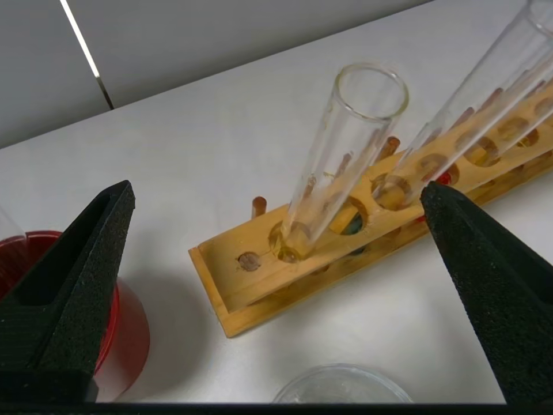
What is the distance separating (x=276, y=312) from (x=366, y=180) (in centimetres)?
10.5

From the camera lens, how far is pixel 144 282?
0.837 feet

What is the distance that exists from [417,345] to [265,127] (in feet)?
0.67

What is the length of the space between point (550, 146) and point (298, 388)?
208 millimetres

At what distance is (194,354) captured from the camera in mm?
236

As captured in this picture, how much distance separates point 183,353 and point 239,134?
0.596ft

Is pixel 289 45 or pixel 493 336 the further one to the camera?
pixel 289 45

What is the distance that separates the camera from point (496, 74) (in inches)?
4.80

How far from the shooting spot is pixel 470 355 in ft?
0.82

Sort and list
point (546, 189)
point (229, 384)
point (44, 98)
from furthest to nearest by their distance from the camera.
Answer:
1. point (546, 189)
2. point (44, 98)
3. point (229, 384)

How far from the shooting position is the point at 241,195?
293 millimetres

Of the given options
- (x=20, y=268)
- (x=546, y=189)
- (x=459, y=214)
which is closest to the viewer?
(x=459, y=214)

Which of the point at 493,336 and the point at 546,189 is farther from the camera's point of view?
the point at 546,189

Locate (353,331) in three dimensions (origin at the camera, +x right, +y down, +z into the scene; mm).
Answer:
(51, 82, 252)

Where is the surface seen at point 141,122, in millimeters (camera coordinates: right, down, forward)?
(-120, -76, 321)

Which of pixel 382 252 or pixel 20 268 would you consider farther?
pixel 382 252

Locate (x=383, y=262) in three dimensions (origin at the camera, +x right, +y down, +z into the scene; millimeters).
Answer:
(77, 40, 277)

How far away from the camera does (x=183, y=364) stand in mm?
233

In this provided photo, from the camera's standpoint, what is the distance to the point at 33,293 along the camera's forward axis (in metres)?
0.07

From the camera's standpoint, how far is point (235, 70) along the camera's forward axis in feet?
1.17

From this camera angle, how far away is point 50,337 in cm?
6.6

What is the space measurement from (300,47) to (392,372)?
11.97 inches

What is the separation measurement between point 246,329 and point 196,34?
248 mm
